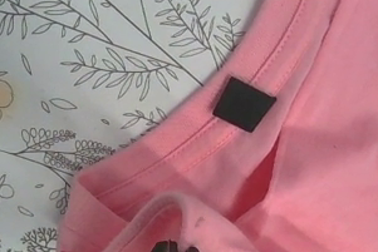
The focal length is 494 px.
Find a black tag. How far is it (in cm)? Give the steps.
Location: (241, 102)
Endpoints: (233, 124), (253, 86)
Span in pixels = √((253 - 233)² + (124 - 86)²) = 43 px
True span ≈ 1.6 cm
Depth = focal length · true span / span in pixels = 494 · 1.6 / 43 = 18.4 cm
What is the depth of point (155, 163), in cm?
19.1
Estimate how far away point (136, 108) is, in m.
0.18
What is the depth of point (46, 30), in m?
0.16
